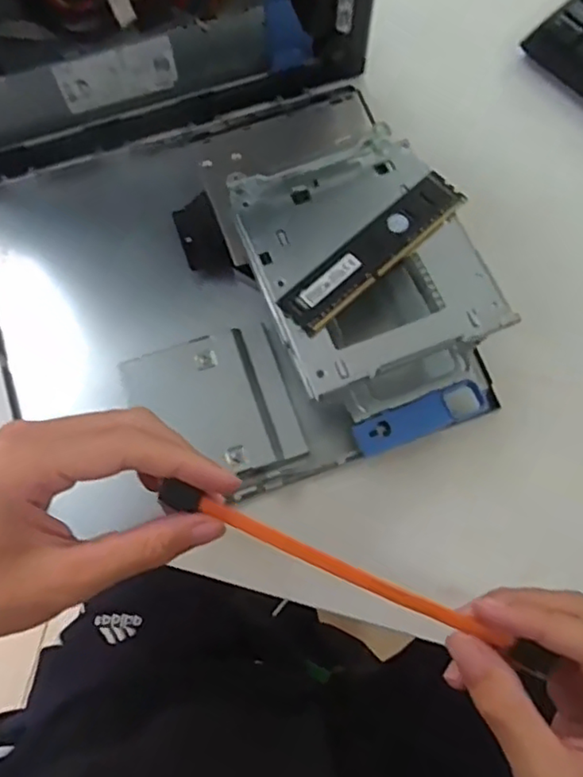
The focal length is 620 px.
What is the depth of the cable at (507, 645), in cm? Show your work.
Edge pixels: (159, 488), (555, 668)
Real span ≈ 18.8 cm
Apparent span = sqrt((555 - 159)^2 + (668 - 488)^2) = 435 px
Depth = focal length * real span / apparent span = 620 * 18.8 / 435 = 26.8 cm
